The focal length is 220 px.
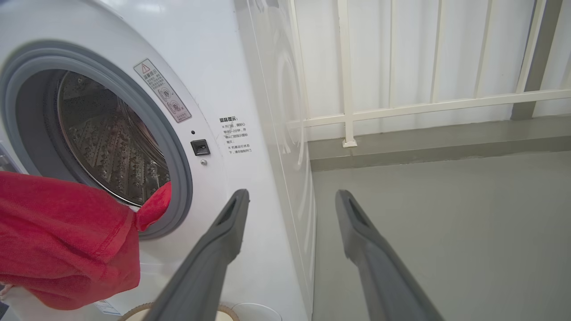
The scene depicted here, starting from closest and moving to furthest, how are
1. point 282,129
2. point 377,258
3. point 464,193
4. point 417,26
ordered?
1. point 377,258
2. point 282,129
3. point 464,193
4. point 417,26

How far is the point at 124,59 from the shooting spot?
0.849 feet

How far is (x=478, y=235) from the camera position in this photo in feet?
2.10

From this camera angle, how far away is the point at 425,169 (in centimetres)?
100.9

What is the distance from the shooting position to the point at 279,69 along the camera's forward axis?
37.0cm

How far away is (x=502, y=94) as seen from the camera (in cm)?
108.9

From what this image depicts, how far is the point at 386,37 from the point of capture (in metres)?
1.05

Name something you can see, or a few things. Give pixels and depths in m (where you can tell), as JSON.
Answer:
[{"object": "white railing", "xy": [402, 107], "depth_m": 1.127}, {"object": "clothes", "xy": [67, 240]}]

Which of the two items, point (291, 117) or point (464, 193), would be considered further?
point (464, 193)

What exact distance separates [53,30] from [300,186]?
45.2 centimetres

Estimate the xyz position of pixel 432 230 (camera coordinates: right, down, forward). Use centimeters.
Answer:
(47.4, 16.9, 69.3)

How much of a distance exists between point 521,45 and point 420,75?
1.622ft

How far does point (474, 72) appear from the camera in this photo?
1.04m

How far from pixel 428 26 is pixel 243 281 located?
4.327ft

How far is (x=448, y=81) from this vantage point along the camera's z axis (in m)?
1.08

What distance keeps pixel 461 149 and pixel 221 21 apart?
1.19 metres

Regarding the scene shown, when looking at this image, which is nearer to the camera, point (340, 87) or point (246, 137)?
point (246, 137)

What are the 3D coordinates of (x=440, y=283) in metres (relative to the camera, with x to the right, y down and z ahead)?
(0.394, 0.268, 0.541)
